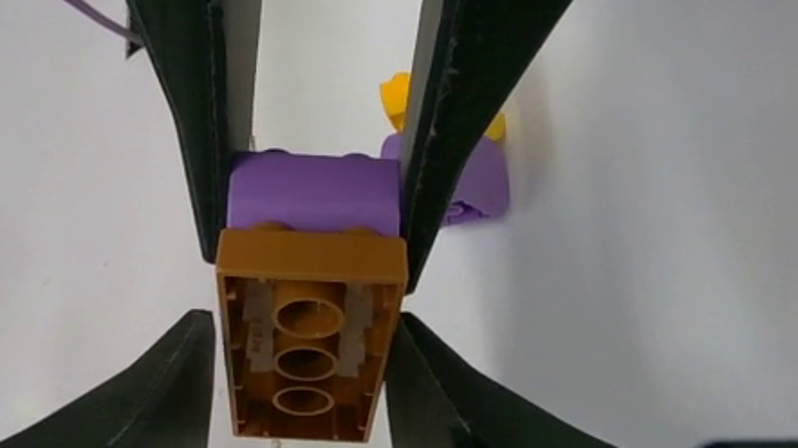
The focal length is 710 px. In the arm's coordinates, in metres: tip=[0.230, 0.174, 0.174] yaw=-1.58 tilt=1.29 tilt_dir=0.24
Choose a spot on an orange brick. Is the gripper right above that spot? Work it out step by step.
Orange brick: pixel (304, 340)
Going straight down, the gripper lands at: (295, 334)
Gap right in the picture ≈ 0.010 m
Gap up in the picture ≈ -0.004 m
Picture right, in the arm's axes = (cos(yaw), sin(yaw)) = (cos(-1.58), sin(-1.58)) = (-0.009, -1.000)
Picture up, in the arm's axes = (-sin(yaw), cos(yaw)) = (1.000, -0.009)
Move = gap right × picture right + gap up × picture up = 0.010 × (-0.009, -1.000) + (-0.004) × (1.000, -0.009) = (-0.004, -0.010) m
Target = tip + move = (0.230, 0.174) + (-0.004, -0.010) = (0.226, 0.164) m
Length of the move = √((-0.004)² + (-0.010)²) = 0.011 m
Lined up (within 0.02 m)? 0.011 < 0.02, so yes
